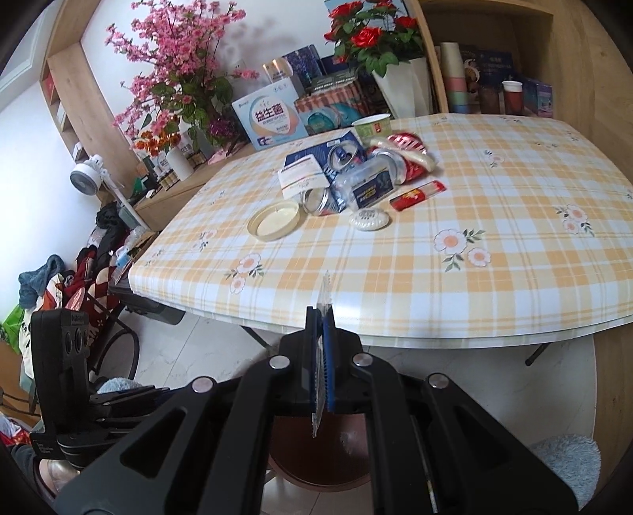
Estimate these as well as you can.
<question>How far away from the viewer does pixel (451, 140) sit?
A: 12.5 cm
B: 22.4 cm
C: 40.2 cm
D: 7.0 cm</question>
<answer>C</answer>
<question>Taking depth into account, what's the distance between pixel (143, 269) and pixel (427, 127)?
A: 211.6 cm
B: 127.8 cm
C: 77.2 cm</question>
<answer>C</answer>
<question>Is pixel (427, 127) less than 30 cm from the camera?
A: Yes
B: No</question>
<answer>B</answer>
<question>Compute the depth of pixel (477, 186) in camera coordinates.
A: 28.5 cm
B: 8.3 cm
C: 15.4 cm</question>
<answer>A</answer>
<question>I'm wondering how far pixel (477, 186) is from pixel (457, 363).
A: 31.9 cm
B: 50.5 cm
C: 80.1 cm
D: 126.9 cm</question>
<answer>B</answer>
